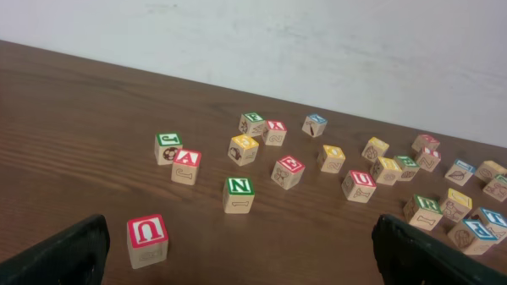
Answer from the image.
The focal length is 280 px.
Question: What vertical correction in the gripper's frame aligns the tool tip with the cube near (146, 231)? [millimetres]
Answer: down: 110

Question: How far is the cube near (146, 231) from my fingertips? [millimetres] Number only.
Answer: 172

